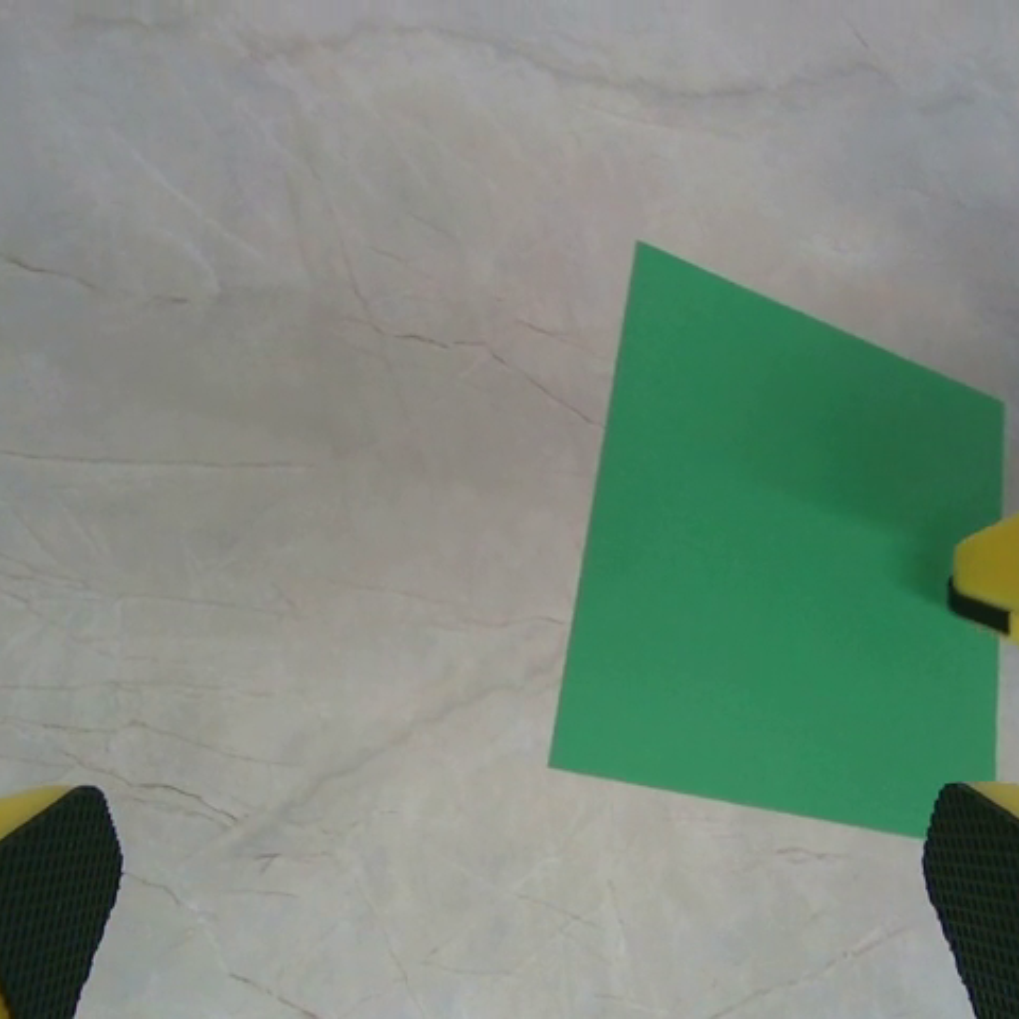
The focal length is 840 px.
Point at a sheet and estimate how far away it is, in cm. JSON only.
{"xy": [780, 616], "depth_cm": 29.9}
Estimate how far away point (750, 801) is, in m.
0.279
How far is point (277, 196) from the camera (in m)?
0.259
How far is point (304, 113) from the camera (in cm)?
26.8
